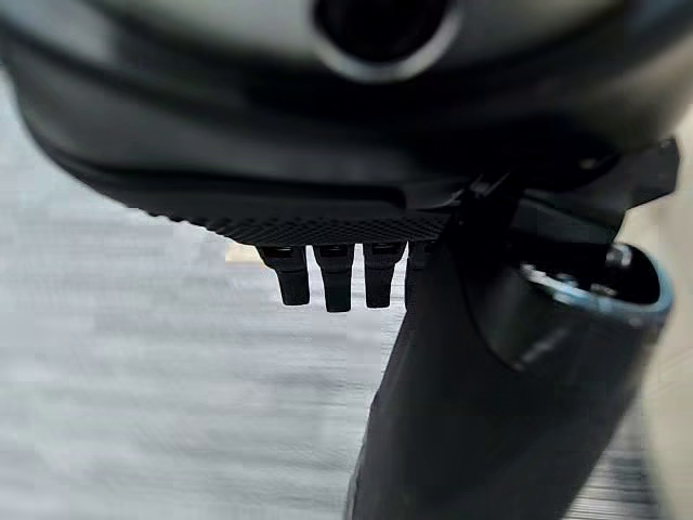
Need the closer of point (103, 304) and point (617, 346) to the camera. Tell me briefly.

Of point (103, 304) and point (617, 346), the lower depth value goes to point (617, 346).

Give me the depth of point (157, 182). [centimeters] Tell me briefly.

The estimated depth of point (157, 182) from the camera is 6.0 cm.

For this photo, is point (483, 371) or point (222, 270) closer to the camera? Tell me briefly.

Between point (483, 371) and point (222, 270), the one that comes first in depth is point (483, 371).

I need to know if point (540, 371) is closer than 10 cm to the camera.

yes

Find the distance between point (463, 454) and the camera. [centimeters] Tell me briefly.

The distance from the camera to point (463, 454) is 7.1 cm.

